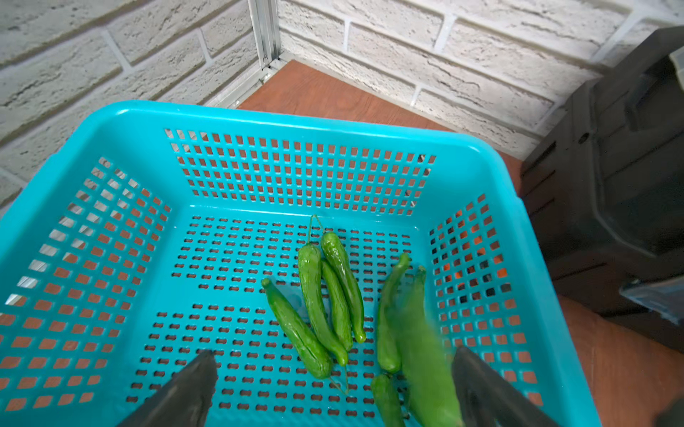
Operator: Looking at this frame, should the TCP go left to align with the small green peppers seen at <315, 295>?
Robot: Yes
Operator: The teal basket seen at <296, 122>: nearer than 75 mm to the end effector's fingertips?
Robot: No
